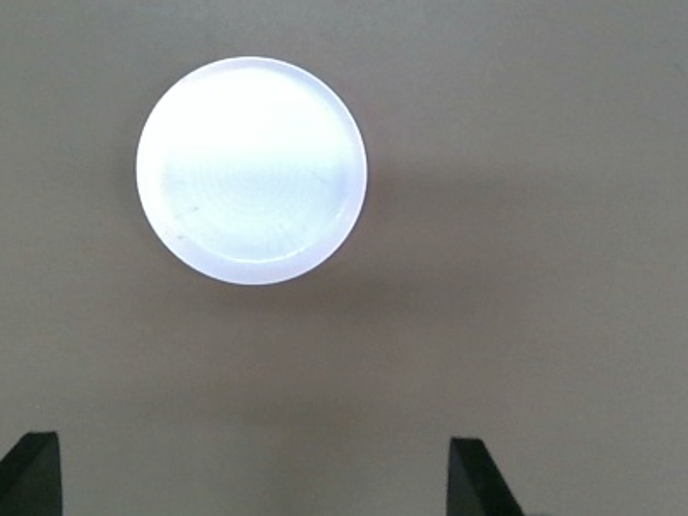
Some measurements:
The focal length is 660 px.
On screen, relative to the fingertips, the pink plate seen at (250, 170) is higher.
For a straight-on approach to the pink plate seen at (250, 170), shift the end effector 2.9 centimeters to the left and 4.9 centimeters up.
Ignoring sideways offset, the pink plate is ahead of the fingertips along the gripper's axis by 39.2 centimeters.
